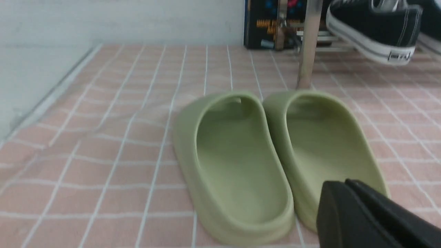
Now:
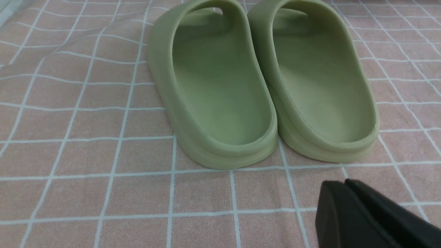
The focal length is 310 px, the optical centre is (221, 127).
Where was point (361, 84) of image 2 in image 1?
[372, 165]
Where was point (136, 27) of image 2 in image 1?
[163, 113]
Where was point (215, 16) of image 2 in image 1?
[233, 103]
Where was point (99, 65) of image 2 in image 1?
[129, 146]
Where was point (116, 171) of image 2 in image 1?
[140, 245]
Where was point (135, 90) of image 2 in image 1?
[160, 169]
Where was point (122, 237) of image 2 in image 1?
out of view
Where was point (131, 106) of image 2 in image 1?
[155, 184]
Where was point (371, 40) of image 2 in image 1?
[379, 122]
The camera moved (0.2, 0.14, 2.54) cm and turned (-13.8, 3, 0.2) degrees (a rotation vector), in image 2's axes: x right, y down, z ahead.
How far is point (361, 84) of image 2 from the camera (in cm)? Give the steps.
In image 1: (372, 165)
Lens distortion: small
Corrected for the turn = (372, 165) rotated by (13.8, -3, -0.2) degrees = (352, 89)
Disparity in x = 352 - 361 = -9 px, too small to triangulate
Depth: about 29.7 cm
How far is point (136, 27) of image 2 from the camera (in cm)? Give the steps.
In image 1: (163, 113)
Lens distortion: small
Corrected for the turn = (163, 113) rotated by (13.8, -3, -0.2) degrees = (143, 35)
Disparity in y = 35 - 27 = 8 px, too small to triangulate
Depth: about 41.0 cm
